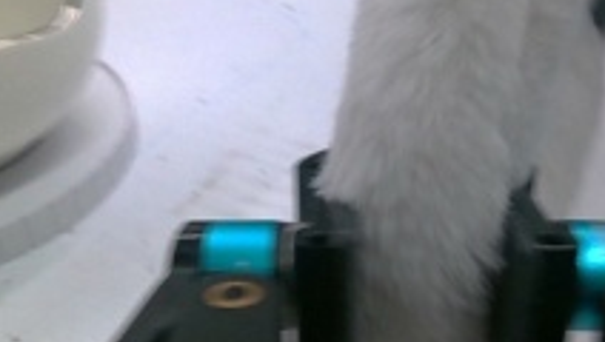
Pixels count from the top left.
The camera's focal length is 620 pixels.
- Pixel x=478, y=257 is how far from the camera? (in cm) Spell it out.
- Nine centimetres.
- How much further away from here is pixel x=118, y=232 than the fur at x=449, y=138? (in cm) Spell it out.
- Fifteen centimetres.
- From where the camera sits, does pixel x=107, y=175 lie nearer than pixel x=198, y=257?
- No.
- Tell me how far it is between the fur at x=449, y=138 and pixel x=478, y=257. (in cm) Spell it out.
- Two centimetres.
- How far is pixel x=107, y=175 away from pixel x=198, y=257? (in cm) Spell it out.
- Eighteen centimetres.
